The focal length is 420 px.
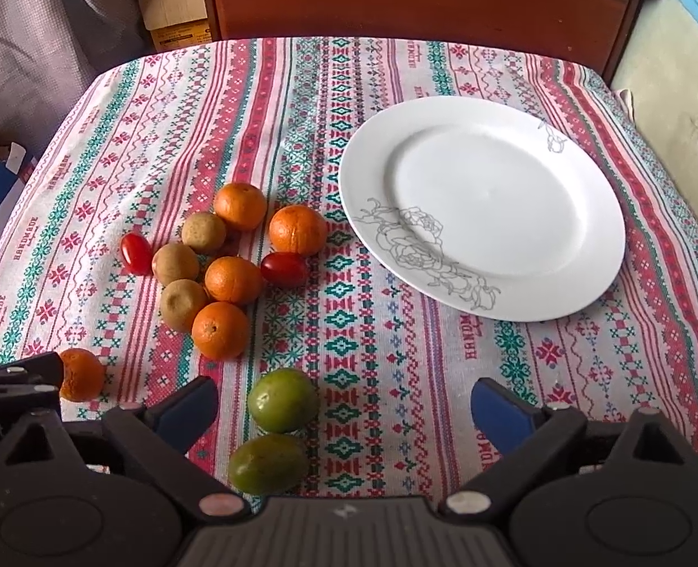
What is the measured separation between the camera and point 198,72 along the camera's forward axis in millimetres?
353

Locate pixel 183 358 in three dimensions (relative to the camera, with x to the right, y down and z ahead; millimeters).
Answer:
(-89, 41, 213)

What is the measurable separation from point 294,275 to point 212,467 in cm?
11.2

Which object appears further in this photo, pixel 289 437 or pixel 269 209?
pixel 269 209

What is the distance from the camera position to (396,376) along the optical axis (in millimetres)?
211

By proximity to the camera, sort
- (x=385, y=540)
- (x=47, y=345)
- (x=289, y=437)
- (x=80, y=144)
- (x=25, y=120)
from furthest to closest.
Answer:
(x=25, y=120)
(x=80, y=144)
(x=47, y=345)
(x=289, y=437)
(x=385, y=540)

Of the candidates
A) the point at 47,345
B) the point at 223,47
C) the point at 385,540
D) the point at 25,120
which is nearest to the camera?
the point at 385,540

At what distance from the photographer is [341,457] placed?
0.187 meters

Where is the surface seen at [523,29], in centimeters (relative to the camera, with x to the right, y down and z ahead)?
(18.1, -26.2, 34.9)

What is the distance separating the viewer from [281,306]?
0.233 metres

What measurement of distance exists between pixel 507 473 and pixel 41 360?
0.171 m

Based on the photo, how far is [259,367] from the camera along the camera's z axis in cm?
21.4

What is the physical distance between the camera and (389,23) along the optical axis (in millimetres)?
362

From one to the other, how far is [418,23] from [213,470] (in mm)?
417

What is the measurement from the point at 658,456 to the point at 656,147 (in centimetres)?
40.1

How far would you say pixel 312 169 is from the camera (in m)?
0.285

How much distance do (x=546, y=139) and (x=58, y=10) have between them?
1.890 ft

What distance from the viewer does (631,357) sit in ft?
0.703

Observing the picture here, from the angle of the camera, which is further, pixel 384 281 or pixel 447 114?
pixel 447 114

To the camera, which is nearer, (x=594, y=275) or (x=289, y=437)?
(x=289, y=437)

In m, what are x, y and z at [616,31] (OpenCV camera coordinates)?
(0.292, -0.274, 0.327)

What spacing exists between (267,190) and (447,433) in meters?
0.191

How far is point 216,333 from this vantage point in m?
0.198
